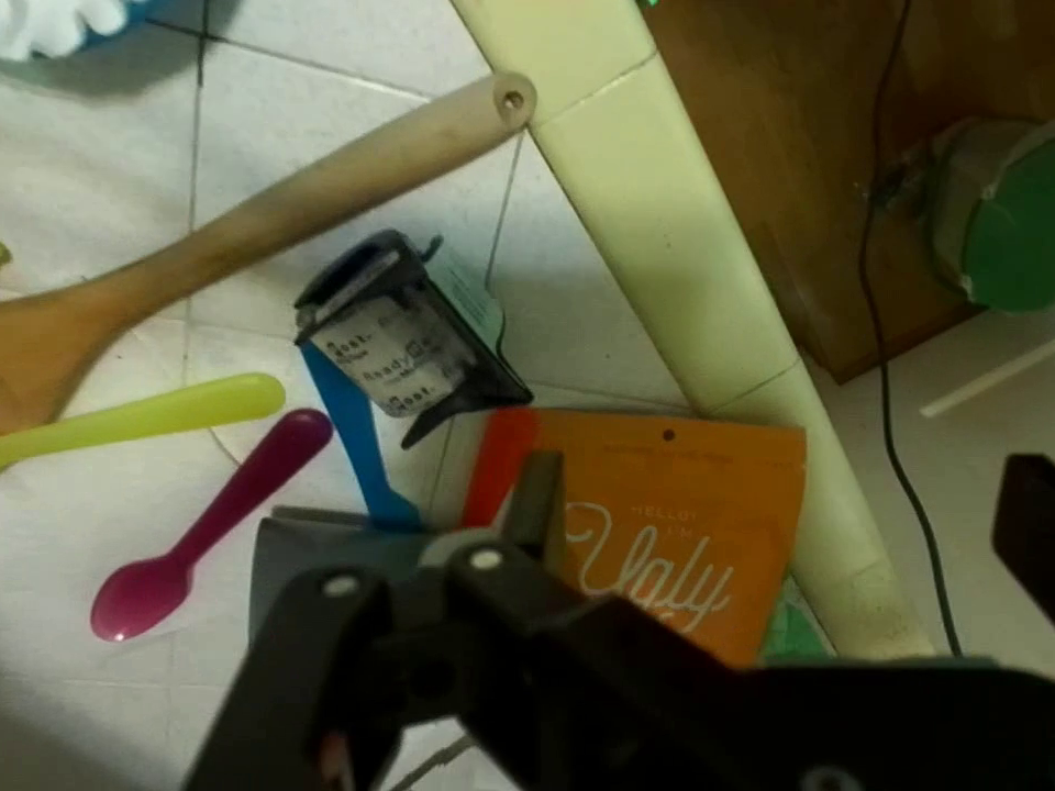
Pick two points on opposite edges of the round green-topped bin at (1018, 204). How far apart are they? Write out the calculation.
Actual size ≈ 26.0 cm
Edges: (1003, 310), (1028, 120)
Size in pixels = sqrt((1028 - 1003)^2 + (310 - 120)^2) = 192 px
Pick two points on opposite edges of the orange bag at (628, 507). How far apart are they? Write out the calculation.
Actual size ≈ 15.3 cm
Edges: (477, 465), (789, 553)
Size in pixels = sqrt((789 - 477)^2 + (553 - 465)^2) = 324 px
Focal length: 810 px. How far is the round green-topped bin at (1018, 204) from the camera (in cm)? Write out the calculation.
Distance from the camera = focal length * actual size / size in pixels = 810 * 26.0 / 192 = 109.7 cm
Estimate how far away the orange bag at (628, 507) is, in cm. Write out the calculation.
Distance from the camera = focal length * actual size / size in pixels = 810 * 15.3 / 324 = 38.2 cm
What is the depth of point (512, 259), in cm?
32.0
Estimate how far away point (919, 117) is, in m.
1.239
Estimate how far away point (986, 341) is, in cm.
141.6
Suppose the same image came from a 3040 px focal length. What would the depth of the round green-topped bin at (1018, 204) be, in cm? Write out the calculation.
Distance from the camera = focal length * actual size / size in pixels = 3040 * 26.0 / 192 = 411.7 cm
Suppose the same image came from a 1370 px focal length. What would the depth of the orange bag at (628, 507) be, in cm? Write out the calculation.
Distance from the camera = focal length * actual size / size in pixels = 1370 * 15.3 / 324 = 64.7 cm
